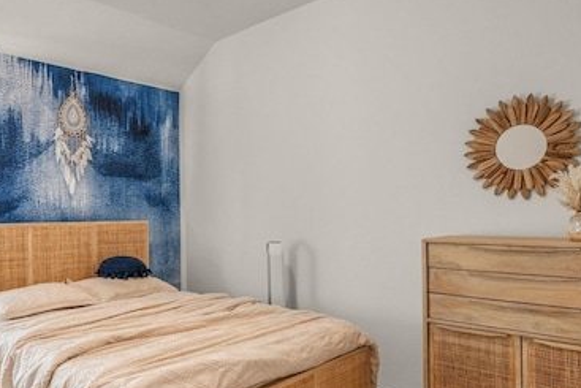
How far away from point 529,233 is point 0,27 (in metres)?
3.60

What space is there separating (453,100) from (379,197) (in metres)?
0.74

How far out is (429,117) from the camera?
3168 millimetres

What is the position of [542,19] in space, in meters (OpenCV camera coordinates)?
(1.31, -0.92, 2.83)

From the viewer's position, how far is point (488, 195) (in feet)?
9.66

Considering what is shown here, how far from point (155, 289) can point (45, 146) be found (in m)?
1.43

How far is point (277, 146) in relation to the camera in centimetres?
387

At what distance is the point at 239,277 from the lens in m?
4.12

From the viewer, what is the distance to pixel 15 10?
10.2ft

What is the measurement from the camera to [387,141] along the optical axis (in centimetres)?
332

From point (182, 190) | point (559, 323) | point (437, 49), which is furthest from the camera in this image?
point (182, 190)

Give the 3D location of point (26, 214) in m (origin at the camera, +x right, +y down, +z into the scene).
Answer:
(-2.03, 0.16, 3.42)

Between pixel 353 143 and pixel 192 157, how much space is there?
1743 millimetres

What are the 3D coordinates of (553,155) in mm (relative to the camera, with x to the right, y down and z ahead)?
(1340, -191, 2749)

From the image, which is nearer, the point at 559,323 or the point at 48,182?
the point at 559,323

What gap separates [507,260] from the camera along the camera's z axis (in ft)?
7.99

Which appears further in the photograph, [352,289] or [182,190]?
[182,190]

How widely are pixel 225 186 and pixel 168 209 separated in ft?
2.32

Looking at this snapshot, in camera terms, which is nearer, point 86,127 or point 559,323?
point 559,323

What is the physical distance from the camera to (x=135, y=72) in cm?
415

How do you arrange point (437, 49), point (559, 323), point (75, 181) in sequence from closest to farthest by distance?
point (559, 323), point (437, 49), point (75, 181)

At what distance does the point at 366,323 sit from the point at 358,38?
6.44ft

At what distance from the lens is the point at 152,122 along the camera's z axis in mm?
4408
